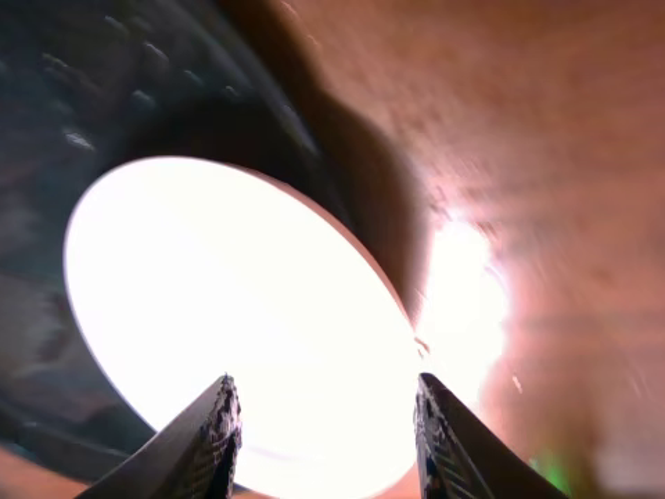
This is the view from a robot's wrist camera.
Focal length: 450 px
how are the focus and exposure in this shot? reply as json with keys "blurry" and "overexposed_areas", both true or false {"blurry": true, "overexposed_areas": true}
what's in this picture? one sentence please a blurry close-up of a bright white rounded object beside a dark round surface with shiny reflections, on a reddish-brown surface, with two black gripper fingertips at the bottom edge.
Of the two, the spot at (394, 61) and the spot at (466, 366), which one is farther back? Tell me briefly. The spot at (466, 366) is deeper.
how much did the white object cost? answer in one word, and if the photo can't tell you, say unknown unknown
